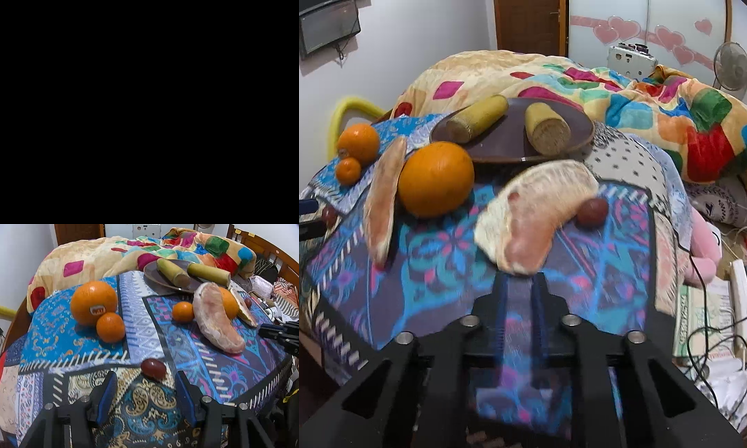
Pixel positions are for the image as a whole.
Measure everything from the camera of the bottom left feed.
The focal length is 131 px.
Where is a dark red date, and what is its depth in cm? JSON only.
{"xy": [153, 369], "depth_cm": 12.1}
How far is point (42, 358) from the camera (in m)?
0.14
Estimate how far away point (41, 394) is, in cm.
10.8
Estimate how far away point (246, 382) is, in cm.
11.7
